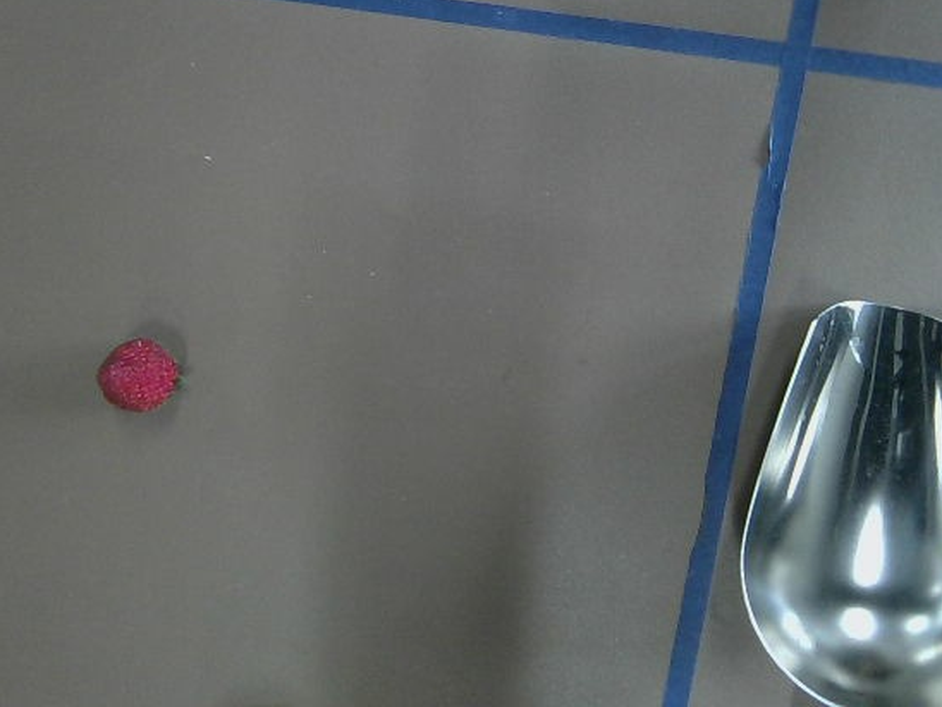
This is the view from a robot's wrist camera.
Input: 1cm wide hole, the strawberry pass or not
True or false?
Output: false
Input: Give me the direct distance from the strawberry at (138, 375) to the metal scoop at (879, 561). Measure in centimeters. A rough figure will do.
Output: 30
